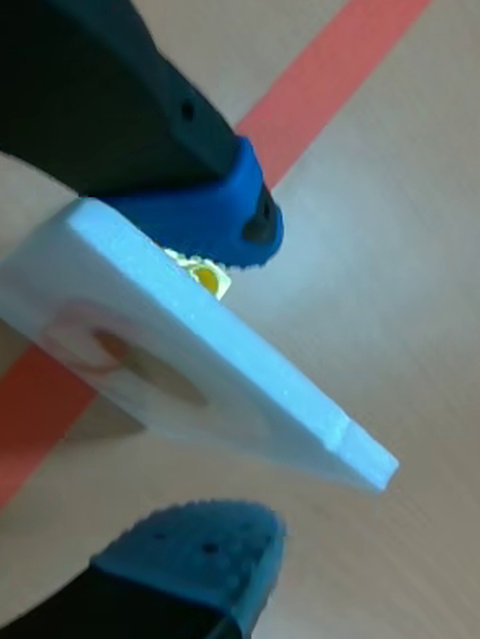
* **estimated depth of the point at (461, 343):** 215 mm
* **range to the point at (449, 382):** 213 mm
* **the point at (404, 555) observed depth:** 204 mm
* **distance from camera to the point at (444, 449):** 212 mm
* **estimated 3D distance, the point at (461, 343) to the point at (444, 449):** 37 mm
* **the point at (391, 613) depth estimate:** 202 mm
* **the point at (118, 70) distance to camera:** 83 mm
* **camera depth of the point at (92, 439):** 155 mm
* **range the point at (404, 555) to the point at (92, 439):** 113 mm
